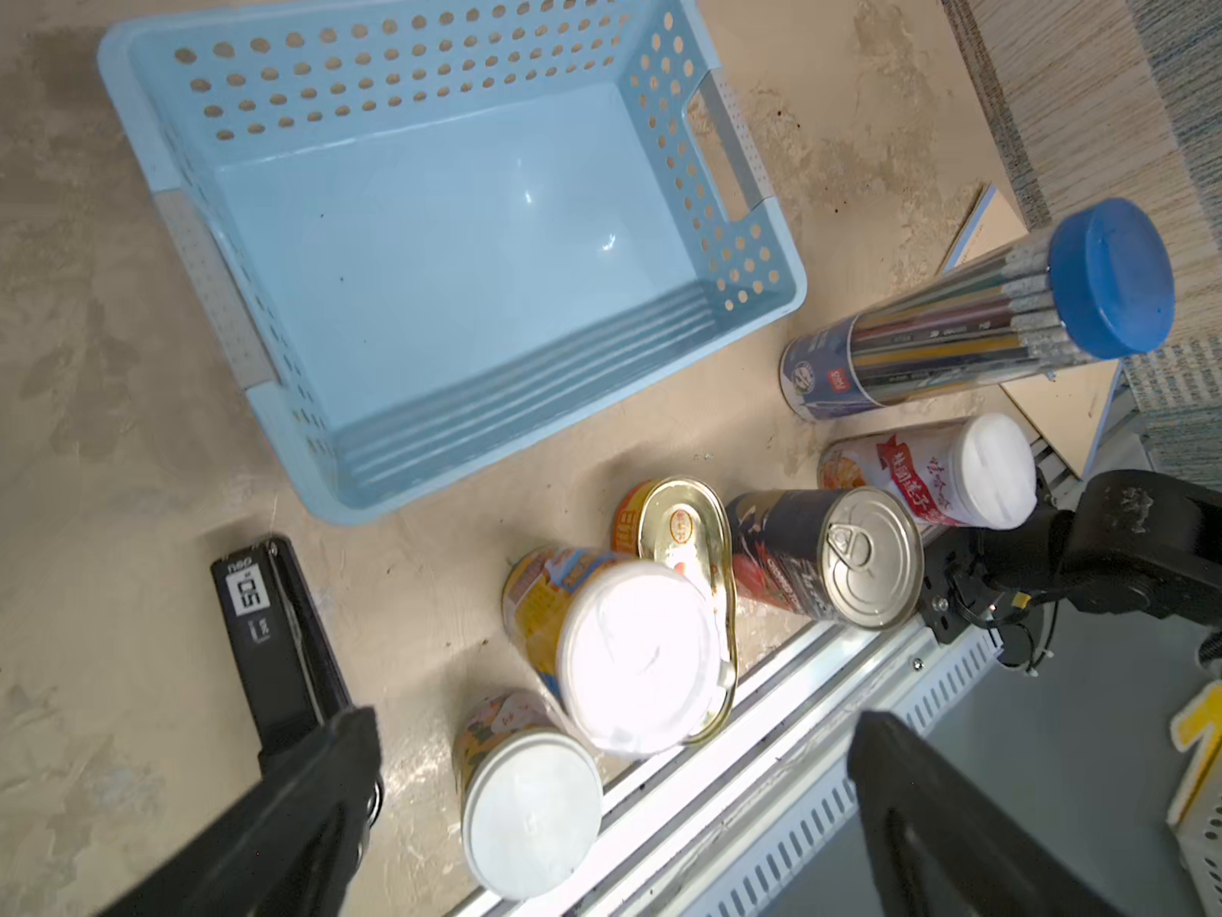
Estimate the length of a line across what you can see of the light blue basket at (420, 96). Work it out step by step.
True size ≈ 29.0 cm
Edge pixels: (196, 292), (723, 72)
Size in the image = sqrt((723 - 196)^2 + (292 - 72)^2) = 571 px
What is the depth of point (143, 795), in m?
0.240
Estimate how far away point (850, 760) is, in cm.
9.9
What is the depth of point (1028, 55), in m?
0.564
